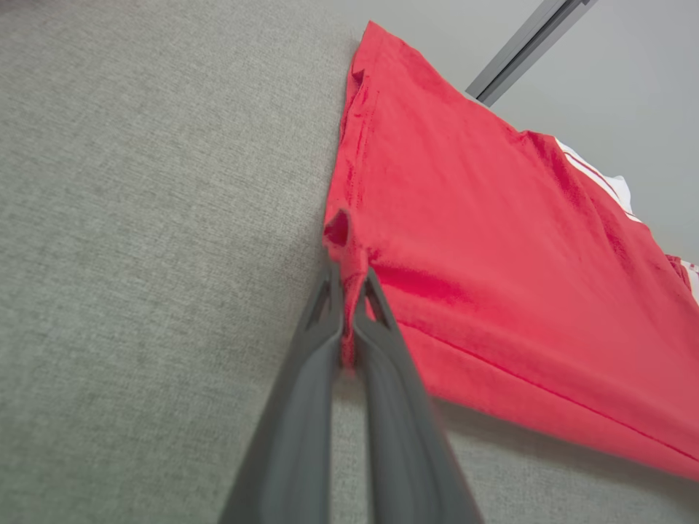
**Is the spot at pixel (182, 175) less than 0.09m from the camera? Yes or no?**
no

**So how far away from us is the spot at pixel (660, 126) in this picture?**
~0.649m

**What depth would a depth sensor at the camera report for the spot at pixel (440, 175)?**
~0.243m

